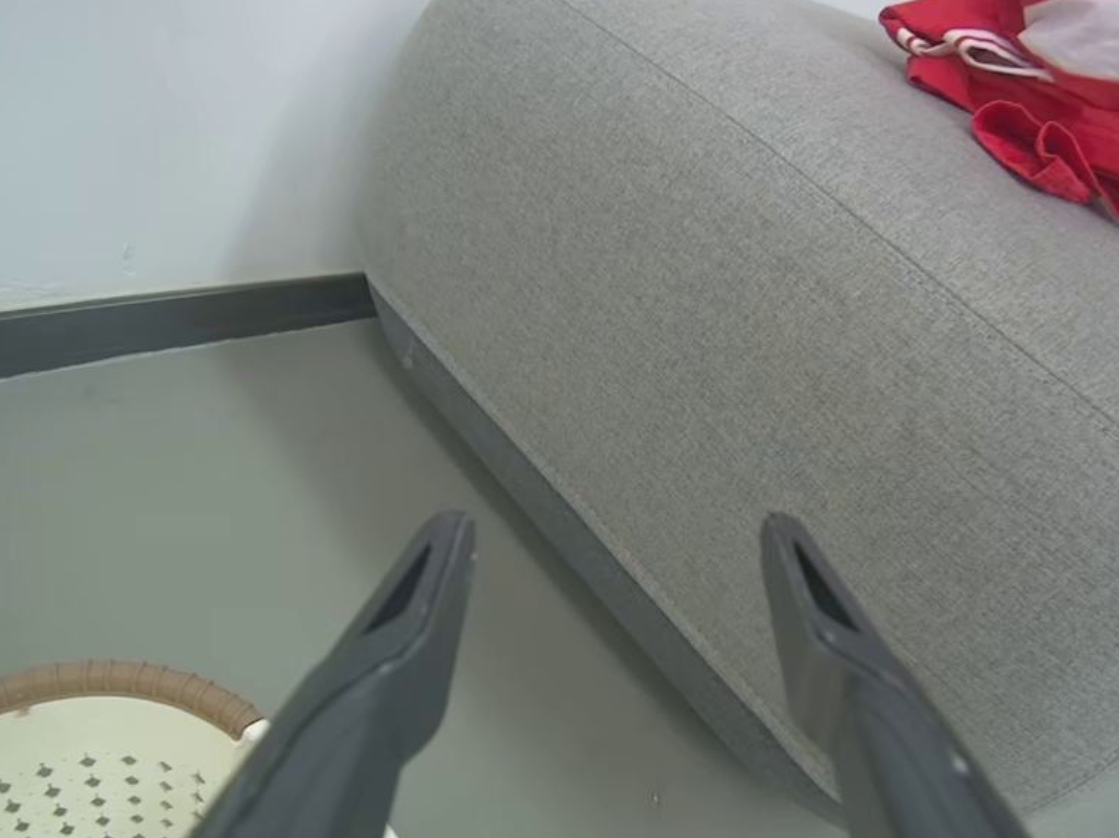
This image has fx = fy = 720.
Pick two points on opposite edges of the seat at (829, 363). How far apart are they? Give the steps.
Real span ≈ 34.7 cm
Edges: (667, 676), (959, 113)
Span in the image = sqrt((959 - 667)^2 + (676 - 113)^2) = 634 px
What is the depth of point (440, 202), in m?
0.42
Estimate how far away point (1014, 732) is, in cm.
30.1
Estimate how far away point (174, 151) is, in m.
0.44
